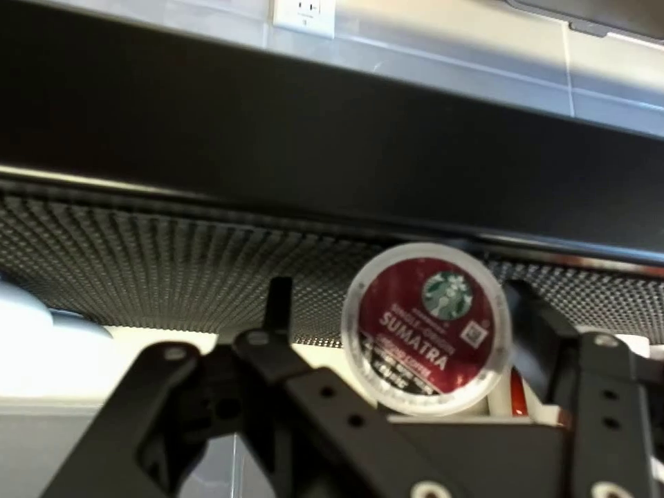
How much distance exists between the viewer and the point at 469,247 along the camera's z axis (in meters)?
0.160

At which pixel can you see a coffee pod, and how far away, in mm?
(425, 329), 150 mm

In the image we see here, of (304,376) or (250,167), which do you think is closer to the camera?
(304,376)

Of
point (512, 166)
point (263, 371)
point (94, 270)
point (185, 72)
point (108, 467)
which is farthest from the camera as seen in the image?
point (94, 270)

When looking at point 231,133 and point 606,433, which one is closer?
point 606,433

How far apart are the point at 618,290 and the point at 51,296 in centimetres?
27.0

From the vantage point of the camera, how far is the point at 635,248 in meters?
0.173

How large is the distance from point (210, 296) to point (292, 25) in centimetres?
39.7

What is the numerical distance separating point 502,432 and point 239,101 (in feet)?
0.331

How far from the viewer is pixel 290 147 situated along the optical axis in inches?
5.45

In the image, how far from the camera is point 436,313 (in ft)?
0.494

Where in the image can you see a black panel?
[298,138]

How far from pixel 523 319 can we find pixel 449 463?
7.3 cm

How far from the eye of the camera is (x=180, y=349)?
0.367 ft

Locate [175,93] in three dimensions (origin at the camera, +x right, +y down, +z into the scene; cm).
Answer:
(-4.1, -4.0, 13.0)

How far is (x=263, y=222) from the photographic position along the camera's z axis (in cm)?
13.9

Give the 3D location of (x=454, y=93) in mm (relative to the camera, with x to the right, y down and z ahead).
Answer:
(38, -48, 160)

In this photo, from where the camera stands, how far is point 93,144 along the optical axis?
121 millimetres

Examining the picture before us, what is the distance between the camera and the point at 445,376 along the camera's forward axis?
0.486ft
